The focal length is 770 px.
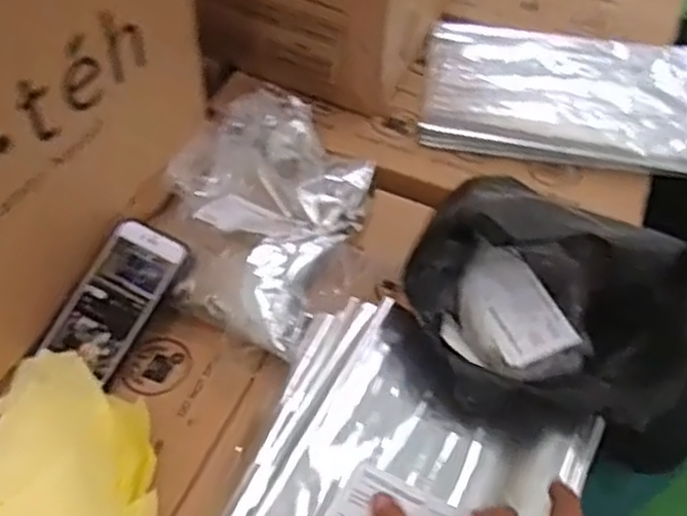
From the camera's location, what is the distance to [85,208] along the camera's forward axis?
1.974ft

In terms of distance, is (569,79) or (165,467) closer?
(165,467)

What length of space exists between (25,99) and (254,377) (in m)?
0.25

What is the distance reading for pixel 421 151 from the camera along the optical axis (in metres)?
0.78

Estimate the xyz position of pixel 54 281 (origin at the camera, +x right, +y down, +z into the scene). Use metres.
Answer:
(-0.221, 0.018, 0.603)

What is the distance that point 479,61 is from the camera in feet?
2.78

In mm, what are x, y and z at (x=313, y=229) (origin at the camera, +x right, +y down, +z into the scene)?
(-24, -23, 639)

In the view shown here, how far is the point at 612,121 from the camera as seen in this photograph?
0.79 m

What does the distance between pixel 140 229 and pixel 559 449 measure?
36.4cm

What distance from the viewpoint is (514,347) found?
1.779 ft

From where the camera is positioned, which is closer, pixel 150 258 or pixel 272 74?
pixel 150 258

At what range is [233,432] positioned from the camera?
1.889 feet

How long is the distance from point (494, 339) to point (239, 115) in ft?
1.08

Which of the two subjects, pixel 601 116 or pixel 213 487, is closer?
pixel 213 487

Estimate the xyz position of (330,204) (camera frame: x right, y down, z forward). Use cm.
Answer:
(-1.1, -4.6, 65.5)

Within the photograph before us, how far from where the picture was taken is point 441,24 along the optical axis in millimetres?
886

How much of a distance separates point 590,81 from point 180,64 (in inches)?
17.54

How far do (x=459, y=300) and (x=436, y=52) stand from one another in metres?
0.40

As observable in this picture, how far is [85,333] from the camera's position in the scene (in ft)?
1.99

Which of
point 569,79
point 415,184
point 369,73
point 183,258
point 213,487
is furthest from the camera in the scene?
point 569,79

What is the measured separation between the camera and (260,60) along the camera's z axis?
797mm

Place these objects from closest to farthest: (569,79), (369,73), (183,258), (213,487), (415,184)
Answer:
(213,487)
(183,258)
(415,184)
(369,73)
(569,79)

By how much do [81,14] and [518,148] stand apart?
436 millimetres
